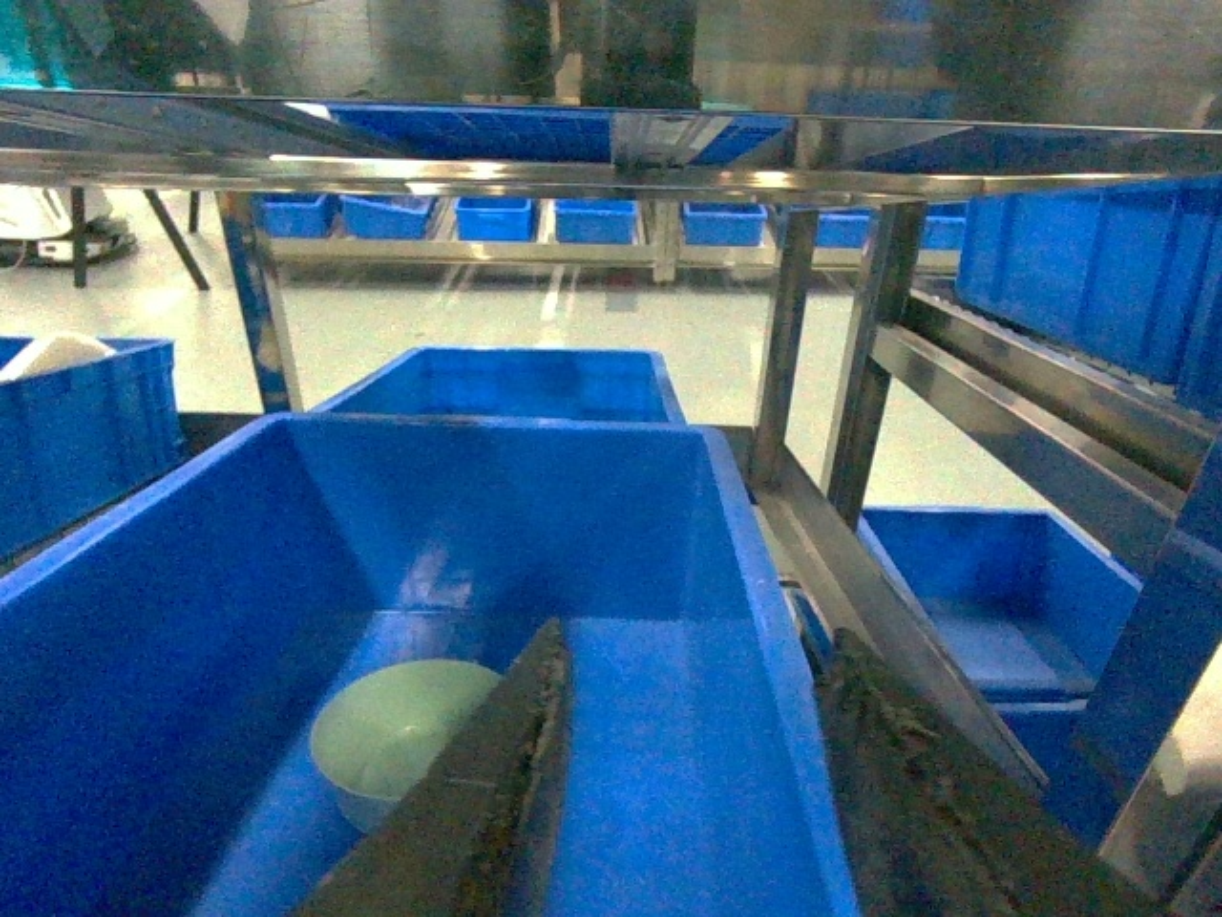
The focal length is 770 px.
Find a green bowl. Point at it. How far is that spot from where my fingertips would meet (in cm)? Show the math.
Where the fingertips would meet: pixel (694, 644), depth ≈ 10.1 cm
Green bowl: pixel (392, 734), depth ≈ 48.4 cm
Ahead = object depth - fingertip depth = 48.4 - 10.1 = 38.3 cm
Right of the fingertips ≈ -15.8 cm
Down from the fingertips ≈ 14.5 cm
Straight-line distance = √(ahead² + right² + down²) = √(38.3² + (-15.8)² + 14.5²) = 43.9 cm
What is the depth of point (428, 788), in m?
0.069
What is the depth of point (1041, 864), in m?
0.063
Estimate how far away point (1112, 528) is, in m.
0.468
